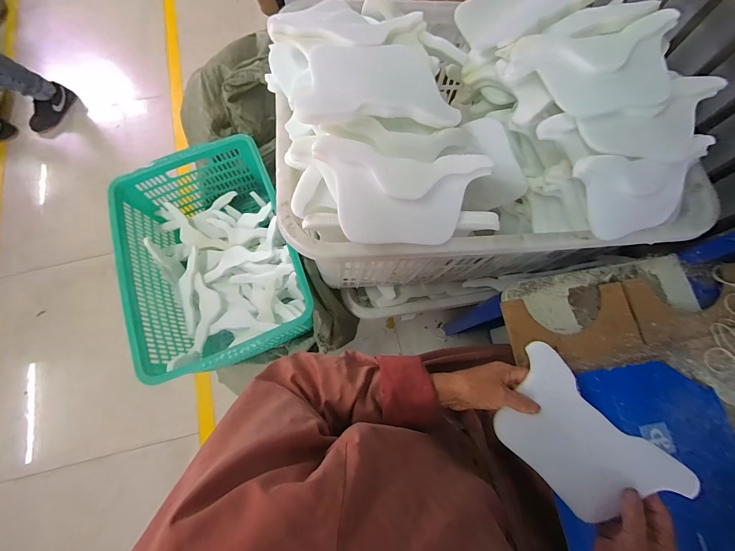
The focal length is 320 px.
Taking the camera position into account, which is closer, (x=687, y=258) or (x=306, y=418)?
(x=306, y=418)

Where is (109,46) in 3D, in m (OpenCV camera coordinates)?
(-1.301, -1.158, 1.625)

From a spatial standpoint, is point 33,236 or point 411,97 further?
point 33,236

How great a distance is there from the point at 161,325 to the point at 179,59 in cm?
143.2

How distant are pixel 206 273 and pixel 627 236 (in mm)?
961

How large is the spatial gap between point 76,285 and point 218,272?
2.711 ft

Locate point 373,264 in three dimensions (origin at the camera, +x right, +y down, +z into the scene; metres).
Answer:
(0.013, -0.023, 0.646)

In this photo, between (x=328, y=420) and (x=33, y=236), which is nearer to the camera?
(x=328, y=420)

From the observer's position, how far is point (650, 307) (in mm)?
591

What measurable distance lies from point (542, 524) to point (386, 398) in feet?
1.22

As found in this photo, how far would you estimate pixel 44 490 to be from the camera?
3.704 ft

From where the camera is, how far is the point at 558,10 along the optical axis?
0.59 m

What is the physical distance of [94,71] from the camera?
1647 millimetres

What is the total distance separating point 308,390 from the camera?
40.0cm

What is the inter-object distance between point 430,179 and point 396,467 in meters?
0.36

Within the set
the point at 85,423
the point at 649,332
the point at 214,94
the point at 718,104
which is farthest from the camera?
the point at 85,423

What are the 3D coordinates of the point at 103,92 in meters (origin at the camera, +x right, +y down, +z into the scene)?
(-1.364, -0.949, 1.664)

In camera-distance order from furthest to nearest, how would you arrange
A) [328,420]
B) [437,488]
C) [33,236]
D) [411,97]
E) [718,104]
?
1. [33,236]
2. [718,104]
3. [411,97]
4. [328,420]
5. [437,488]

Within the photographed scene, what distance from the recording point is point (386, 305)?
0.88m

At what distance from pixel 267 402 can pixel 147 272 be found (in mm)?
689

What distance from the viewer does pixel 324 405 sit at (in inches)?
15.17

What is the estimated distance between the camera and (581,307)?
0.61 meters

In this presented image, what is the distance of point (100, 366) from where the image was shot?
1.27 m
